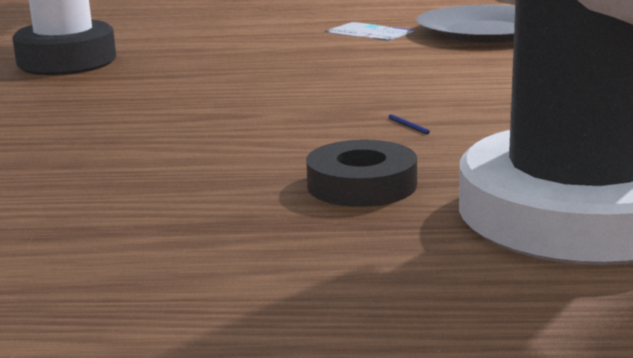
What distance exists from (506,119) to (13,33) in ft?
2.022

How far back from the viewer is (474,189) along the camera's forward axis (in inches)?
20.93

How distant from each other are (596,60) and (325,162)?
18.8 cm

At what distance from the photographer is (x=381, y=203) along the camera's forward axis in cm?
58.7

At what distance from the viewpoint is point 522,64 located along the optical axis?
518 mm

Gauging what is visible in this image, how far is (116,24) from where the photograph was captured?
1111 millimetres

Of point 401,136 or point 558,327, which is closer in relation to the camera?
point 558,327

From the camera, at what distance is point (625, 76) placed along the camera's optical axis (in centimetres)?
49.2

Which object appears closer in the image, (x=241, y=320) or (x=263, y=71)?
(x=241, y=320)

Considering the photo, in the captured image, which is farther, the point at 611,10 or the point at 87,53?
the point at 87,53

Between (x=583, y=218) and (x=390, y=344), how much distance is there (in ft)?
0.425

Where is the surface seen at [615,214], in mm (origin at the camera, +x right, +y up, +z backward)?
(153, -18, -488)

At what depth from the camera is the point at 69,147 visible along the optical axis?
710 millimetres

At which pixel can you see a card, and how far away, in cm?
(370, 31), 102.9 cm

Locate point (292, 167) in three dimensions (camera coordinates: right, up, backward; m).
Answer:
(-0.017, 0.008, -0.654)

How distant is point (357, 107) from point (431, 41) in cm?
23.5

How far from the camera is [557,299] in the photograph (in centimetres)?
47.0

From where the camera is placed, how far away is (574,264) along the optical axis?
1.655ft
